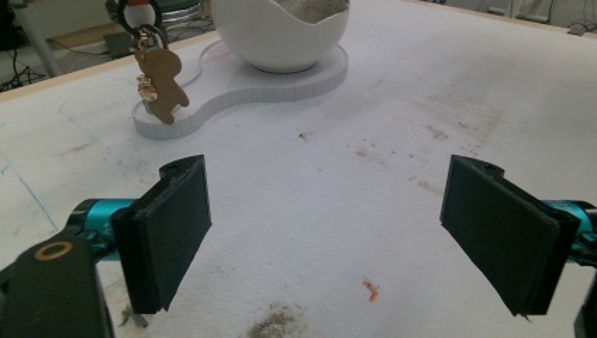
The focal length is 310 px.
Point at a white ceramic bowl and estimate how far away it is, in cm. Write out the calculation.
Location: (280, 38)
Opposite edges: (221, 36), (340, 36)
Apparent size = 340 - 221 = 119 px
Physical size ≈ 11.1 cm
Depth = focal length * physical size / apparent size = 310 * 11.1 / 119 = 28.9 cm
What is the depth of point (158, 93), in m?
0.224
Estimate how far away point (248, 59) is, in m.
0.299
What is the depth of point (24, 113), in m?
0.274
